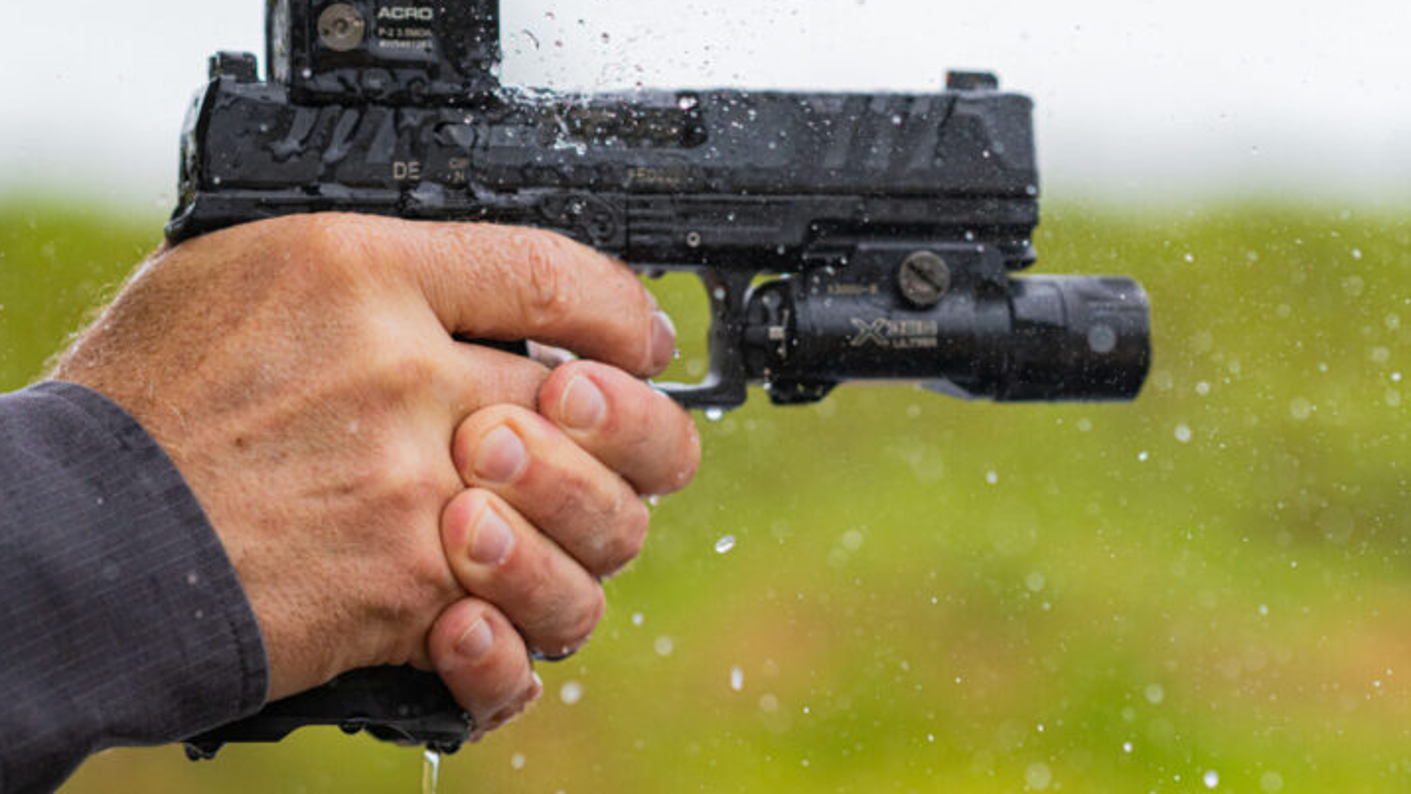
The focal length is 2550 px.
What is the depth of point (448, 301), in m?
0.499
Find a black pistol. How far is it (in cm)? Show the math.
Pixel: (662, 198)
Opposite edges: (184, 151), (1147, 303)
Span in the image = sqrt((1147 - 184)^2 + (303 - 151)^2) = 975 px
Physical span ≈ 20.8 cm
Distance from the camera = focal length * physical span / span in the image = 2550 * 20.8 / 975 = 54.4 cm
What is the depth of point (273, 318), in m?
0.481
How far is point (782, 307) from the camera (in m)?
0.551
